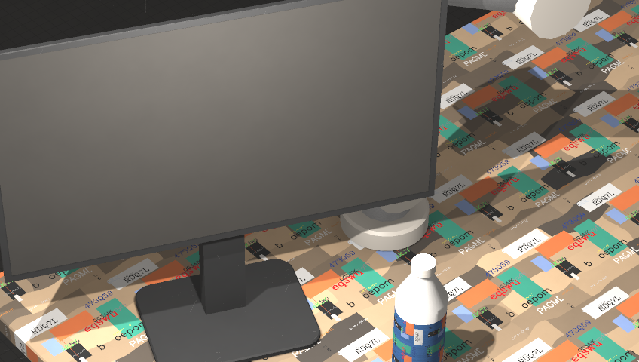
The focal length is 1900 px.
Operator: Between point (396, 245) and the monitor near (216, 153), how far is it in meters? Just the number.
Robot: 0.39
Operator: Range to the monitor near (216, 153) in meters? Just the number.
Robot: 2.32
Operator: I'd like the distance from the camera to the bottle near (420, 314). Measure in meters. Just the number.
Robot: 2.35
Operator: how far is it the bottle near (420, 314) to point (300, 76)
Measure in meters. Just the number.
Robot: 0.33
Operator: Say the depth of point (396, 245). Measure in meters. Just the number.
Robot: 2.62
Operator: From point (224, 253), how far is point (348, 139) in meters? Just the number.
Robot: 0.23
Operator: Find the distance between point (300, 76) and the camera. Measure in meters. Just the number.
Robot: 2.29
